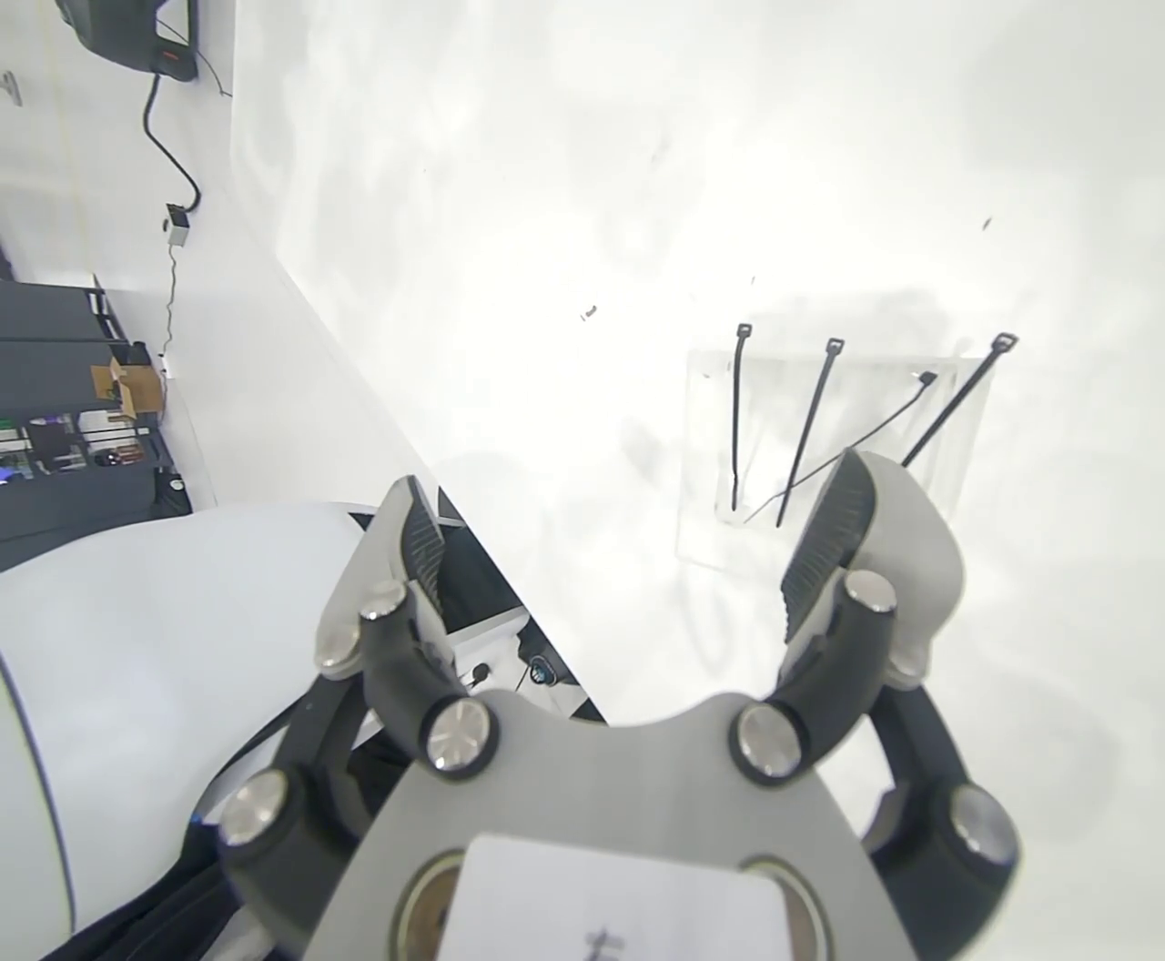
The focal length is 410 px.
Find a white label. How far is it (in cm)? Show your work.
Position in the image: (528, 899)
Edges: (454, 897), (783, 897)
Apparent size = 783 − 454 = 329 px
True size ≈ 3.5 cm
Distance = focal length × true size / apparent size = 410 × 3.5 / 329 = 4.4 cm
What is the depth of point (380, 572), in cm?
8.8
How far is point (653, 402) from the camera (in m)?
0.221
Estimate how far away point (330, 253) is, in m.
0.359
